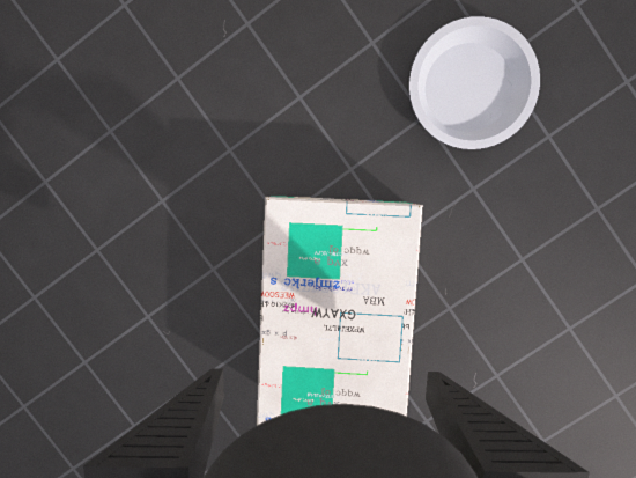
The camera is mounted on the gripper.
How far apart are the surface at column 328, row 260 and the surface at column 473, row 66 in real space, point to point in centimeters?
11.4
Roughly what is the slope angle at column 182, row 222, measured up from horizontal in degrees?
0
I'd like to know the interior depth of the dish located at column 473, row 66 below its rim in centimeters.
0.8
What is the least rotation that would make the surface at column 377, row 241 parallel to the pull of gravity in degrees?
90
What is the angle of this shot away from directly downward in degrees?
6
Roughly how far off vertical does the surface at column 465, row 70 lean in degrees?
90
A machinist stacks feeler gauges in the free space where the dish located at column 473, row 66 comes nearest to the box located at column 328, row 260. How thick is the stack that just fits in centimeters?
3.1
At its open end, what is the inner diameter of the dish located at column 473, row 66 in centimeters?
5.0
